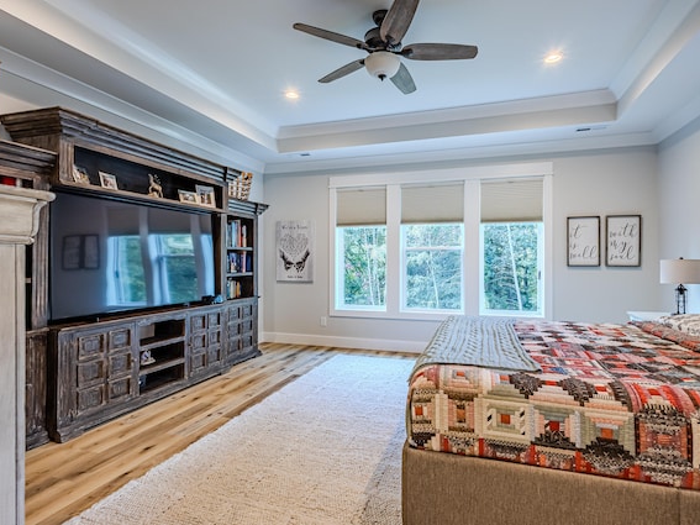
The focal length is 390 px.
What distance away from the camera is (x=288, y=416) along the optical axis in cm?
294

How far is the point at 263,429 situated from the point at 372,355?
231cm

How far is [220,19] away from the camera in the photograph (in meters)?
2.68

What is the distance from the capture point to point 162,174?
393cm

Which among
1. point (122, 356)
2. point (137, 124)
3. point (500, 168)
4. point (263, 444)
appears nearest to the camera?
point (263, 444)

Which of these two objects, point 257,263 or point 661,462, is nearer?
point 661,462

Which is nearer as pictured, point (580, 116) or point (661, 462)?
point (661, 462)

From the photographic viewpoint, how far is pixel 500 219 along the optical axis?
15.2 ft

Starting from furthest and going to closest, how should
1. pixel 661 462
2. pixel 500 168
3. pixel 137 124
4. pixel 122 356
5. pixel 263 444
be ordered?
pixel 500 168 > pixel 137 124 > pixel 122 356 > pixel 263 444 > pixel 661 462

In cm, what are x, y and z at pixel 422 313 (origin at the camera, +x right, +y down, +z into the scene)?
(94, 65, 495)

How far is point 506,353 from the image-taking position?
1946 mm

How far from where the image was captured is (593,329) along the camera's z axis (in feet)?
8.58

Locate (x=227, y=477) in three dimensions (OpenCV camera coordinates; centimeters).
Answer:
(-66, 117, 214)

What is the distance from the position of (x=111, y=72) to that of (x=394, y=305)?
147 inches

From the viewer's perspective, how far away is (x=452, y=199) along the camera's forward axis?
484 cm

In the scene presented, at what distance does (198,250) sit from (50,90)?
5.44 feet

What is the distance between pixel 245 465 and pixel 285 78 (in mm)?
3099

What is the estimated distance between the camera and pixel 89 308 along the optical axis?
2.89m

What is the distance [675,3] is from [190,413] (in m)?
4.34

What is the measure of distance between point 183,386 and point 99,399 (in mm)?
796

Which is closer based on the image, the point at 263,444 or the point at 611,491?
the point at 611,491

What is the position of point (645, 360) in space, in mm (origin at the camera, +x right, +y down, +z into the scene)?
(1467, 484, 1862)

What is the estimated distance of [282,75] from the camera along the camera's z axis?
11.4 feet
